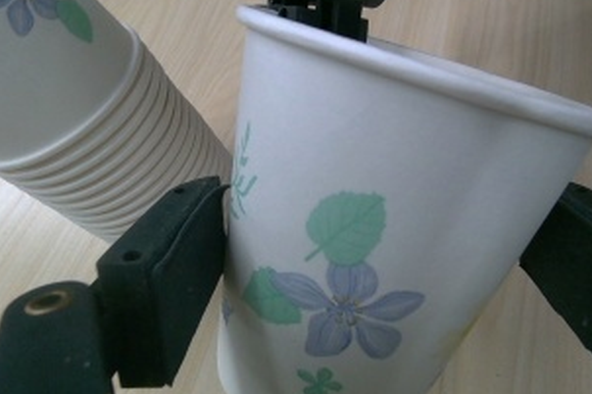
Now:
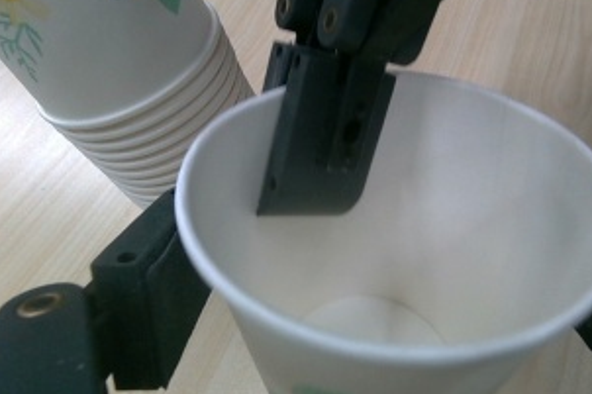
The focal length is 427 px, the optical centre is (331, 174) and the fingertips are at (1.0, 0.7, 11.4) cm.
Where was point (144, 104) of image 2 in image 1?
[74, 135]
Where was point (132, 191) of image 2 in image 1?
[83, 221]
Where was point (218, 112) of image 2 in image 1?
[152, 133]
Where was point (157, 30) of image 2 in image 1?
[73, 60]
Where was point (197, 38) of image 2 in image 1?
[117, 62]
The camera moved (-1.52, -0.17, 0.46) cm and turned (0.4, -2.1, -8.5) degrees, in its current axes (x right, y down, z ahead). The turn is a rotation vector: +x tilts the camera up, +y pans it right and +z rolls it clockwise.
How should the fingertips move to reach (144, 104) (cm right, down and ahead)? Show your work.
Match in image 1: (74, 135)
Lens distortion: small
Corrected for the turn = (74, 135) rotated by (-0.4, 2.1, 8.5) degrees = (103, 103)
Disparity in x = 103 − 144 = -41 px
Pixels from centre = 103 − 331 = -228 px
Depth = (focal length × move right − pixels from centre × move ahead) / disparity = (427 × (-1.52) − (-228) × 0.46) / (-41) = (-649.04 − (-104.88)) / (-41) = -544.16 / (-41) = 13.3 cm
Right of the camera = (x − centre x) × depth / focal length = (144 − 331) × 13.3 / 427 = -5.8 cm
Down from the camera = (y − centre y) × depth / focal length = (104 − 174) × 13.3 / 427 = -2.2 cm
Offset = (right, down, depth) − fingertips = (-5.8, -2.2, 13.3) − (1.0, 0.7, 11.4) = (-6.8, -2.9, 1.9) cm
Between the fingers? no
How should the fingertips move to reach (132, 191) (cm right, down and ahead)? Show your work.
Match in image 1: (83, 221)
Lens distortion: small
Corrected for the turn = (83, 221) rotated by (-0.4, 2.1, 8.5) degrees = (99, 188)
Disparity in x = 99 − 132 = -33 px
Pixels from centre = 99 − 331 = -232 px
Depth = (focal length × move right − pixels from centre × move ahead) / disparity = (427 × (-1.52) − (-232) × 0.46) / (-33) = (-649.04 − (-106.72)) / (-33) = -542.32 / (-33) = 16.4 cm
Right of the camera = (x − centre x) × depth / focal length = (132 − 331) × 16.4 / 427 = -7.6 cm
Down from the camera = (y − centre y) × depth / focal length = (191 − 174) × 16.4 / 427 = 0.7 cm
Offset = (right, down, depth) − fingertips = (-7.6, 0.7, 16.4) − (1.0, 0.7, 11.4) = (-8.6, 0.0, 5.0) cm
Between the fingers? no
